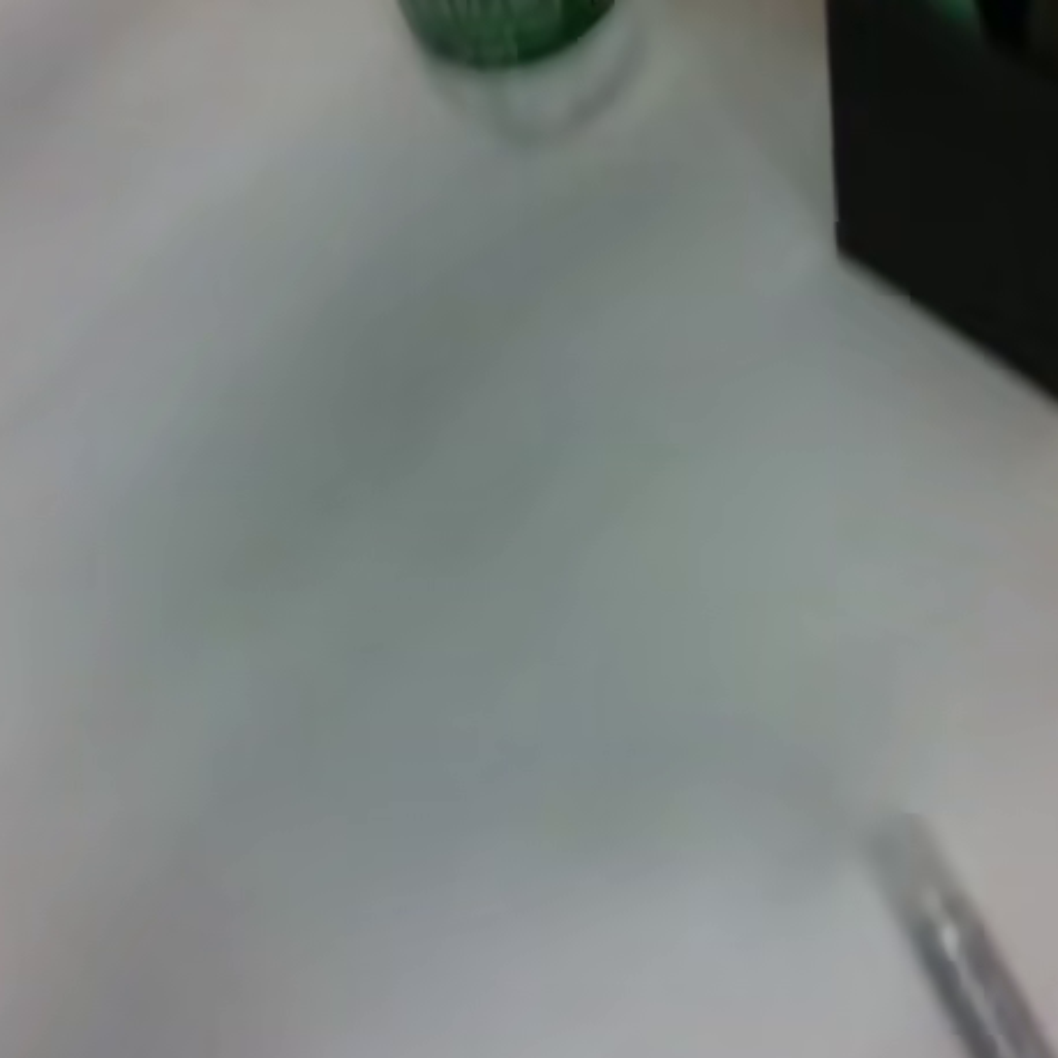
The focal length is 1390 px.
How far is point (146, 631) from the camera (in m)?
0.355
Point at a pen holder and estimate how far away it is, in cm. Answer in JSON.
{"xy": [1026, 188], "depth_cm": 26.2}
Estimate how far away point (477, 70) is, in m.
0.361
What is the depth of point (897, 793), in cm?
30.3
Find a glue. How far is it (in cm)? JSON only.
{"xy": [980, 980], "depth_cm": 28.6}
